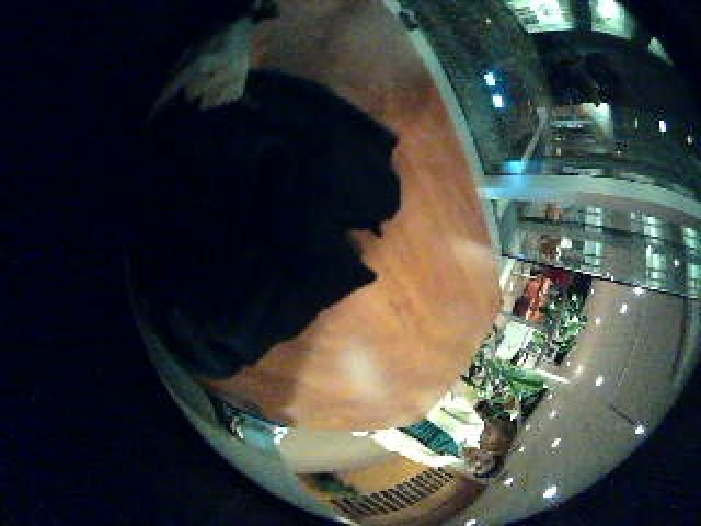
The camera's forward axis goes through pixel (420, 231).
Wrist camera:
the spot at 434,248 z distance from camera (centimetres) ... 27.8
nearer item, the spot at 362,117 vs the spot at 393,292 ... spot at 362,117
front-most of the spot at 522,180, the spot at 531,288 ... spot at 522,180
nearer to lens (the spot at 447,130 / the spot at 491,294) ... spot at 447,130
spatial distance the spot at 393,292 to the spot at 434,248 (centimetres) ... 10.0
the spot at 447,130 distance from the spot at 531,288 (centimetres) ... 509.2
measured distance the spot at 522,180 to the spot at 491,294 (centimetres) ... 51.7
